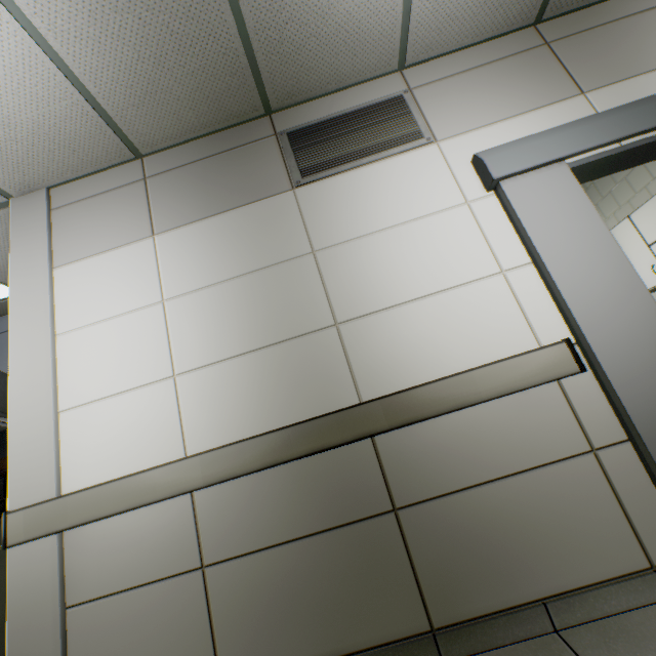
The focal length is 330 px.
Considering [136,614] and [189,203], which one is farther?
[189,203]

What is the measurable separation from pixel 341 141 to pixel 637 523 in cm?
264

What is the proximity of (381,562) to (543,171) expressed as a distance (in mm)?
2305

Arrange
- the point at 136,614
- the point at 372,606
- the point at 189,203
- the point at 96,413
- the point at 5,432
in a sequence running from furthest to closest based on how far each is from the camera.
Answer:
1. the point at 5,432
2. the point at 189,203
3. the point at 96,413
4. the point at 136,614
5. the point at 372,606

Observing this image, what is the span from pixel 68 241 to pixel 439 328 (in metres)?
2.57

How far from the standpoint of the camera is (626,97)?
211 centimetres

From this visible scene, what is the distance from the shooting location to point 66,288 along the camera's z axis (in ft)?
7.22

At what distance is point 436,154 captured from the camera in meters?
2.15

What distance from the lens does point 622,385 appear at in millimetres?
1572

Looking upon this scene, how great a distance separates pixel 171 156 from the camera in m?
2.41

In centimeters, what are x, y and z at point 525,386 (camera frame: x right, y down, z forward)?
(99, 30, 165)

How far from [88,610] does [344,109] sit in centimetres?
334

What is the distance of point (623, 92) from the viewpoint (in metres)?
2.12

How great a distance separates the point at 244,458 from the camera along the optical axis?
1.71 metres

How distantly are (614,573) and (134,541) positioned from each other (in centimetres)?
229

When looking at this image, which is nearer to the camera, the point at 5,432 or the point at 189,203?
the point at 189,203

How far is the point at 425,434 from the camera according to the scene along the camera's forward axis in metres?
1.69

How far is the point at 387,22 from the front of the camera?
2051 mm

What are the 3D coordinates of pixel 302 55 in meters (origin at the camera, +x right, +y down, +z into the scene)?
(-0.16, -1.74, 2.09)

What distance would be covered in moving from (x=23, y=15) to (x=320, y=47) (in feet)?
5.02

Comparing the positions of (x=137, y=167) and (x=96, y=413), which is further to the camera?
(x=137, y=167)

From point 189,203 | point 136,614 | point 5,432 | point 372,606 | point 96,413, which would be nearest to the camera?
point 372,606

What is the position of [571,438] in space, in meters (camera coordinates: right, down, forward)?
(1.20, 0.54, 1.61)
